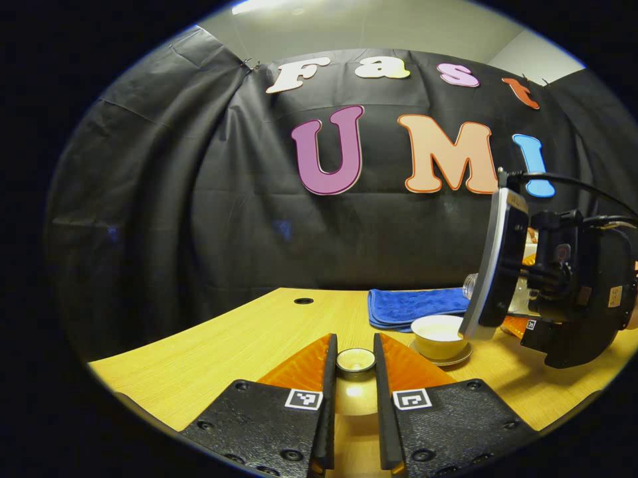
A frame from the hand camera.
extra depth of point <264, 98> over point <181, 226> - 13.1 centimetres
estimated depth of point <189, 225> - 59.8 centimetres
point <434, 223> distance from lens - 56.5 centimetres
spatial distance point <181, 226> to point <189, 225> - 2.6 centimetres
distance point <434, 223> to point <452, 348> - 48.0 centimetres
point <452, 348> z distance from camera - 17.7 centimetres
